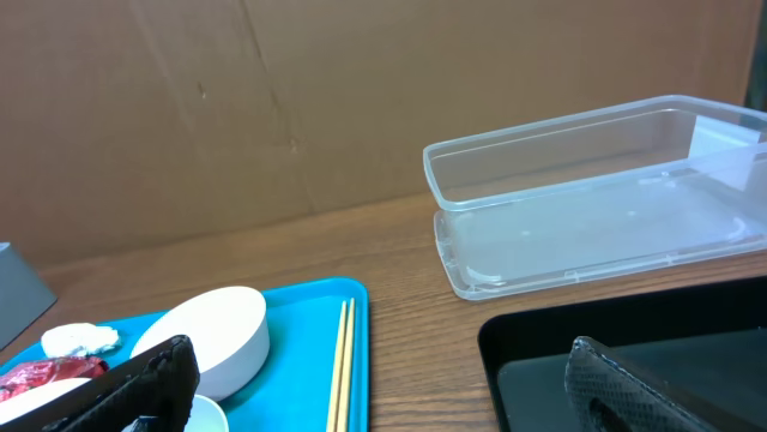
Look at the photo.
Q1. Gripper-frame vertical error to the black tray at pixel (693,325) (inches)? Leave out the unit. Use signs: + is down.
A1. 4.8

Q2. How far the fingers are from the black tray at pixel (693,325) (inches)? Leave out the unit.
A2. 12.0

